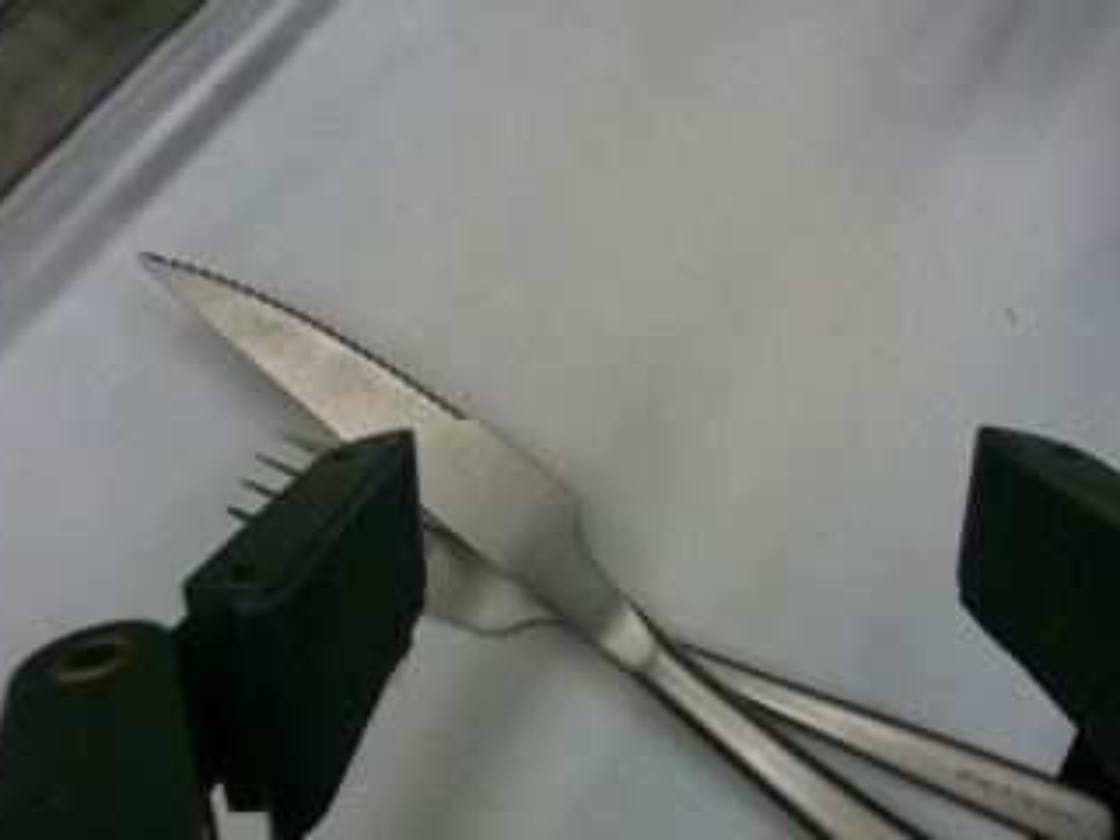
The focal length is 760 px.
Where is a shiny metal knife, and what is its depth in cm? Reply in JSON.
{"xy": [491, 495], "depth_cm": 15.1}
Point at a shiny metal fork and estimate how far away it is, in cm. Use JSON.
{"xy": [481, 603], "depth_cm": 15.9}
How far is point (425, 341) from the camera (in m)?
0.173
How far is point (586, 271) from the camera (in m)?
0.182
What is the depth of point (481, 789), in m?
0.152
